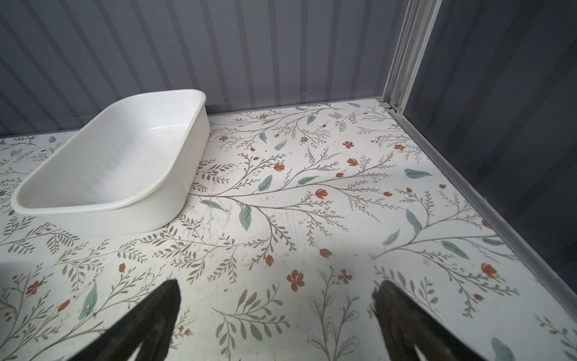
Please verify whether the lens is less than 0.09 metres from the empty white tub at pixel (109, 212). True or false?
false

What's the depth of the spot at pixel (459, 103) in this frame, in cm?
approx. 30.8 centimetres

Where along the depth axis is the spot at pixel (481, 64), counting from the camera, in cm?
approx. 27.1 centimetres

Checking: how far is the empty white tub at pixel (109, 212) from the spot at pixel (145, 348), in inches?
approx. 6.4 inches

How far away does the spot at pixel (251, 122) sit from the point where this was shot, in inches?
approx. 15.4 inches

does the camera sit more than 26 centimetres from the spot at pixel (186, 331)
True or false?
false

